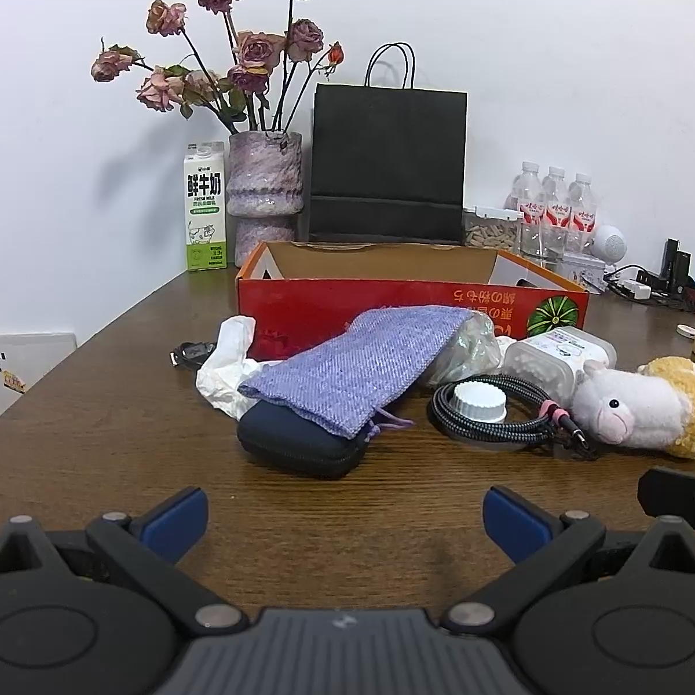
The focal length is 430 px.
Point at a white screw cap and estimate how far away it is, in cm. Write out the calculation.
Location: (480, 402)
Opposite edges: (453, 398), (505, 405)
Size in the image = sqrt((505 - 453)**2 + (405 - 398)**2) = 52 px
Real size ~ 3.6 cm
Distance = focal length * real size / size in the image = 430 * 3.6 / 52 = 29.8 cm
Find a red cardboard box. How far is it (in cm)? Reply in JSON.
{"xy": [303, 295], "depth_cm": 35.0}
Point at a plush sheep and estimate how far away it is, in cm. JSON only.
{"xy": [667, 407], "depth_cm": 22.7}
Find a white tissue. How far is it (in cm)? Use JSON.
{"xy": [226, 368], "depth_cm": 28.9}
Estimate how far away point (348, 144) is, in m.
0.636
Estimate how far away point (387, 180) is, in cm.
66.0
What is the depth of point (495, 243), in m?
0.704
